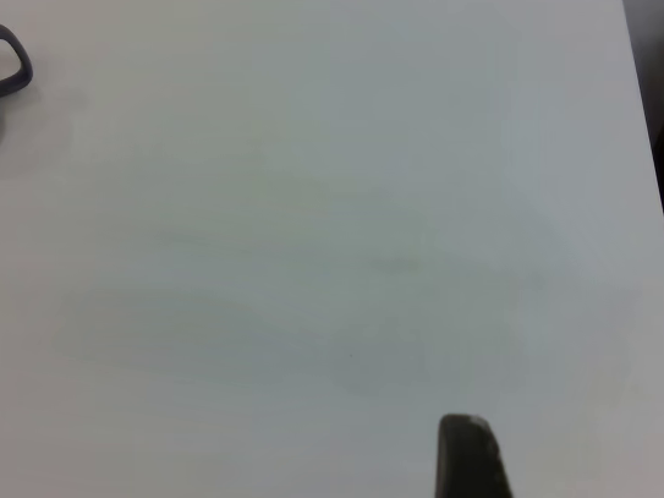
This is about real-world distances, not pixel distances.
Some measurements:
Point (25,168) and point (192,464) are 27 cm apart.
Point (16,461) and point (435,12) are 52 cm apart.
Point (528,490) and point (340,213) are 24 cm apart.
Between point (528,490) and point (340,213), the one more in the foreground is point (528,490).
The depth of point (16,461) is 46 cm.
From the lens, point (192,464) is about 47 cm away.
